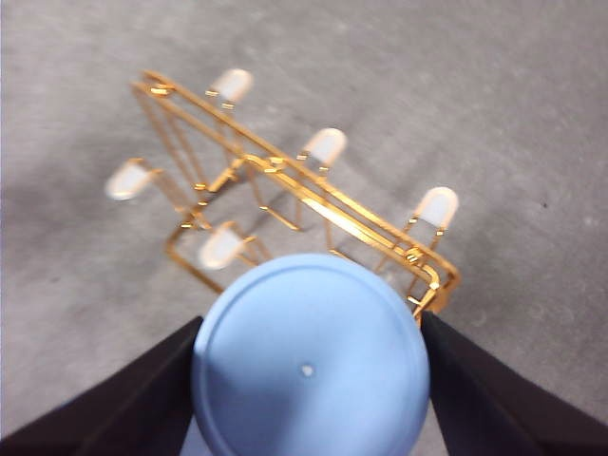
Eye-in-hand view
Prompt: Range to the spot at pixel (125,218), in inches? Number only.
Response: 16.5

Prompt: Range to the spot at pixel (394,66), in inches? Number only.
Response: 18.3

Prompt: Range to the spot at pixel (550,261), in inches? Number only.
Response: 14.8

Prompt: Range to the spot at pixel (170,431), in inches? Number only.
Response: 3.8

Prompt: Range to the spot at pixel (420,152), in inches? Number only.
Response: 16.7

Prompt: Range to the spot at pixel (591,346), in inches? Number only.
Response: 13.7

